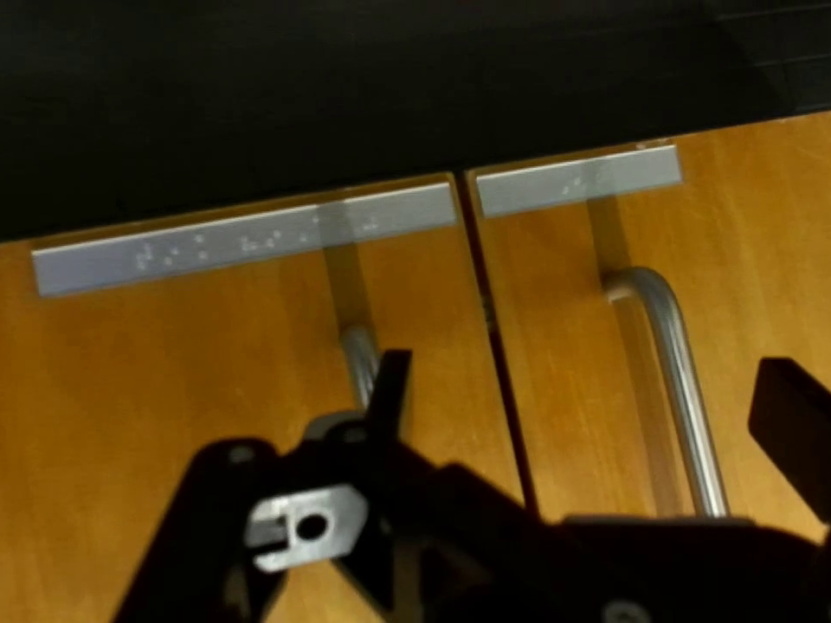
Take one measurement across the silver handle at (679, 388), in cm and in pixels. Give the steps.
Real size ≈ 7.6 cm
Edges: (629, 268), (727, 504)
Apparent size = √((727 − 629)² + (504 − 268)²) = 256 px
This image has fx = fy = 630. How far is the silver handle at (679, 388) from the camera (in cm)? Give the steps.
Depth = focal length × real size ÷ apparent size = 630 × 7.6 ÷ 256 = 18.7 cm
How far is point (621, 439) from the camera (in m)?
0.214
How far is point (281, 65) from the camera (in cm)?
53.4
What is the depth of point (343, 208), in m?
0.205
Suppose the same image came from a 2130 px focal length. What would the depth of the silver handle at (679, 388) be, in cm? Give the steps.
Depth = focal length × real size ÷ apparent size = 2130 × 7.6 ÷ 256 = 63.2 cm
